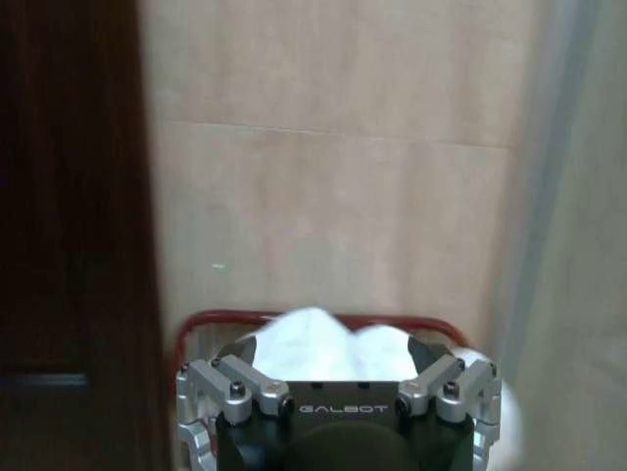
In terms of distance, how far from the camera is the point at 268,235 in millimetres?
487

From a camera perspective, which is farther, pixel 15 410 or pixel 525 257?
pixel 15 410

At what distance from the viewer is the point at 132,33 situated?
389 millimetres

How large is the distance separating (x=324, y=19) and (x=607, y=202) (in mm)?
393

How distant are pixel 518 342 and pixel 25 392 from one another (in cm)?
90.9

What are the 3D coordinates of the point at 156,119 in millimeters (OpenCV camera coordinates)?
(-223, -123, 431)

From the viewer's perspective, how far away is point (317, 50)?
1.439 feet

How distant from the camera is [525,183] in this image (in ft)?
1.561

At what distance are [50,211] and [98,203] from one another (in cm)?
8.3

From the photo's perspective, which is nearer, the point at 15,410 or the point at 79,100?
the point at 79,100

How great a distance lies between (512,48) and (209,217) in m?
0.492

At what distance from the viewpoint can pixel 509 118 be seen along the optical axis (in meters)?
0.488

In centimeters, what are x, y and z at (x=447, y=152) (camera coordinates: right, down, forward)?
(20.2, -10.1, 49.5)

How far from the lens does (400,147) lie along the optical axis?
1.588 ft

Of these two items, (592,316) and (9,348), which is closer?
(592,316)

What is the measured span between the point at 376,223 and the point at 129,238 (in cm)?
36.3

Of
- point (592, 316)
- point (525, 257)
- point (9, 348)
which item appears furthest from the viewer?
point (9, 348)

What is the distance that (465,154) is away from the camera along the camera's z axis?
499mm

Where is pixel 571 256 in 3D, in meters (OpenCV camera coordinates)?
(0.334, 0.018, 0.414)

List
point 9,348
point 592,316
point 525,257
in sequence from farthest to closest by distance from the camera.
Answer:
point 9,348, point 525,257, point 592,316

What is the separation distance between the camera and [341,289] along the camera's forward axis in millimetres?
520

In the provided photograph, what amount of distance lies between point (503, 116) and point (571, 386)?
0.304m

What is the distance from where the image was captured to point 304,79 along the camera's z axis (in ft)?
1.460
